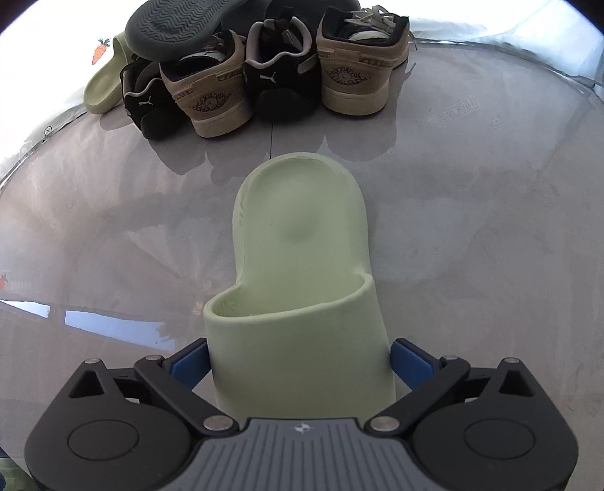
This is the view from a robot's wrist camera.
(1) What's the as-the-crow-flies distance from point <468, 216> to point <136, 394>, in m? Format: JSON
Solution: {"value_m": 0.257}
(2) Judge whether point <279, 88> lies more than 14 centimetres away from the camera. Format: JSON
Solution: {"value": true}
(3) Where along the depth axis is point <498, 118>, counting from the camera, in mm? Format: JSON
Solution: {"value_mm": 247}
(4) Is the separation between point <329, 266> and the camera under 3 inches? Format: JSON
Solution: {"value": false}
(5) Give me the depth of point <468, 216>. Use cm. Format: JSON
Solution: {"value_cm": 20.9}
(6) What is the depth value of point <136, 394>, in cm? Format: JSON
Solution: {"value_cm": 7.8}
